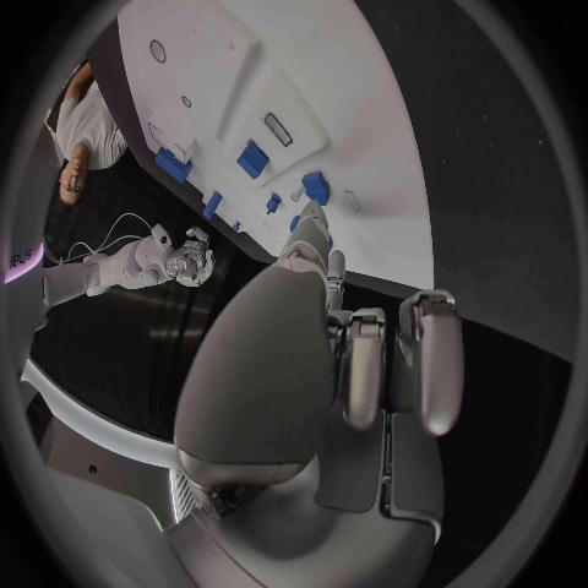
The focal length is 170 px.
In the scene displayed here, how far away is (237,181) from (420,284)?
0.847 ft

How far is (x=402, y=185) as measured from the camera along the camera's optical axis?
3.81 inches

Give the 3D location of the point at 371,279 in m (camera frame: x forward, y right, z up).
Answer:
(0.234, 0.113, 0.019)

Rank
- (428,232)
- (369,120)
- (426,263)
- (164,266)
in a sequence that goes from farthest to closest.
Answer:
(164,266) → (426,263) → (428,232) → (369,120)

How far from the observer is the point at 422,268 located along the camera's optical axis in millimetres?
150

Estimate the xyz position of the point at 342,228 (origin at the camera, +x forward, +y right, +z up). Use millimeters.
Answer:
(178, 52, 60)

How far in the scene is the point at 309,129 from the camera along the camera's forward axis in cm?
9.2

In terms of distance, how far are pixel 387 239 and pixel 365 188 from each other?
0.176 ft

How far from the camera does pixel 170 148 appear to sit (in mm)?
158

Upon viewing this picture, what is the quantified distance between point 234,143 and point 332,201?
0.363 ft

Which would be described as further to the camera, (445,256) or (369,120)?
(445,256)

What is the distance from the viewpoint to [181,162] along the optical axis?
189mm

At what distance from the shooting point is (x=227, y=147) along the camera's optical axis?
150 millimetres

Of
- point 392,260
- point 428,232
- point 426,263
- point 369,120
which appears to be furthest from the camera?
point 392,260

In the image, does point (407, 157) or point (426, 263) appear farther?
point (426, 263)

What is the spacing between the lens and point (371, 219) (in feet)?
0.47

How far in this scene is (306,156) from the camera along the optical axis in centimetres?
11.2

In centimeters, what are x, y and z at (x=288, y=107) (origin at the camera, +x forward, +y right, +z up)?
(8.3, -0.5, 9.9)

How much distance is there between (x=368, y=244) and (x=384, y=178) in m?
0.08

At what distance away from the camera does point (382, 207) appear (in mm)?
124

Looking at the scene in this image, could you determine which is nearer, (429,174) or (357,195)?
(429,174)

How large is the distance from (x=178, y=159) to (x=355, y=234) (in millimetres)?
261

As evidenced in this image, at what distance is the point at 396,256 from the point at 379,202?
62 mm
